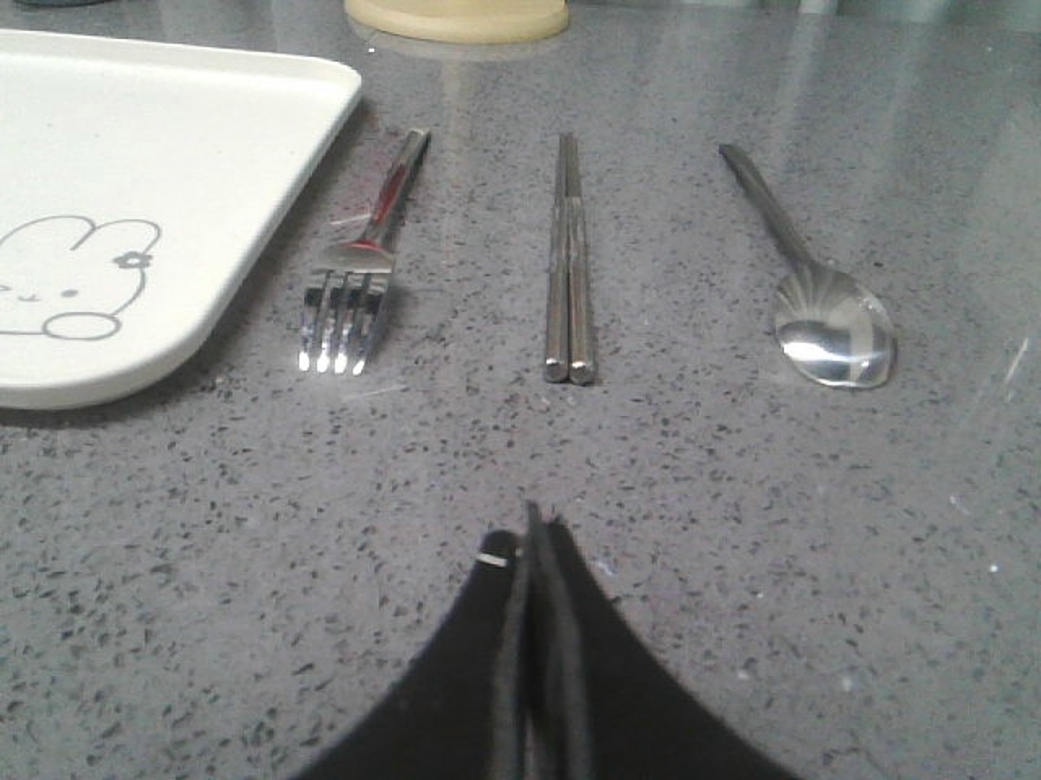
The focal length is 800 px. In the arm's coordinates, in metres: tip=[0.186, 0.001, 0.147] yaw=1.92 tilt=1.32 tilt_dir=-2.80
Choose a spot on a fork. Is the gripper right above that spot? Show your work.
Fork: pixel (348, 283)
Spot straight below the gripper: (531, 746)
Gap right in the image ≈ -0.053 m
Gap up in the image ≈ 0.132 m
Image right, in the arm's axes = (cos(yaw), sin(yaw)) = (cos(1.92), sin(1.92)) = (-0.342, 0.940)
Image up, in the arm's axes = (-sin(yaw), cos(yaw)) = (-0.940, -0.342)
Move = gap right · image right + gap up · image up = -0.053 · (-0.342, 0.940) + 0.132 · (-0.940, -0.342) = (-0.106, -0.095) m
Target = tip + move = (0.186, 0.001) + (-0.106, -0.095) = (0.080, -0.094) m
Distance to move = √((-0.106)² + (-0.095)²) = 0.142 m
Lined up (within 0.02 m)? 0.142 ≥ 0.02, so no
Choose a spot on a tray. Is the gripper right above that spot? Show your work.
Tray: pixel (156, 161)
Spot straight below the gripper: (531, 746)
Gap right in the image ≈ -0.145 m
Gap up in the image ≈ 0.230 m
Image right, in the arm's axes = (cos(yaw), sin(yaw)) = (cos(1.92), sin(1.92)) = (-0.342, 0.940)
Image up, in the arm's axes = (-sin(yaw), cos(yaw)) = (-0.940, -0.342)
Move = gap right · image right + gap up · image up = -0.145 · (-0.342, 0.940) + 0.230 · (-0.940, -0.342) = (-0.167, -0.215) m
Target = tip + move = (0.186, 0.001) + (-0.167, -0.215) = (0.019, -0.214) m
Distance to move = √((-0.167)² + (-0.215)²) = 0.272 m
Lined up (within 0.02 m)? 0.272 ≥ 0.02, so no
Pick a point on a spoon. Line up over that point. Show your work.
Spoon: pixel (833, 329)
Spot straight below the gripper: (531, 746)
Gap right in the image ≈ 0.095 m
Gap up in the image ≈ 0.137 m
Image right, in the arm's axes = (cos(yaw), sin(yaw)) = (cos(1.92), sin(1.92)) = (-0.342, 0.940)
Image up, in the arm's axes = (-sin(yaw), cos(yaw)) = (-0.940, -0.342)
Move = gap right · image right + gap up · image up = 0.095 · (-0.342, 0.940) + 0.137 · (-0.940, -0.342) = (-0.161, 0.042) m
Target = tip + move = (0.186, 0.001) + (-0.161, 0.042) = (0.025, 0.043) m
Distance to move = √((-0.161)² + 0.042²) = 0.166 m
Lined up before the move (within 0.02 m)? 0.166 ≥ 0.02, so no
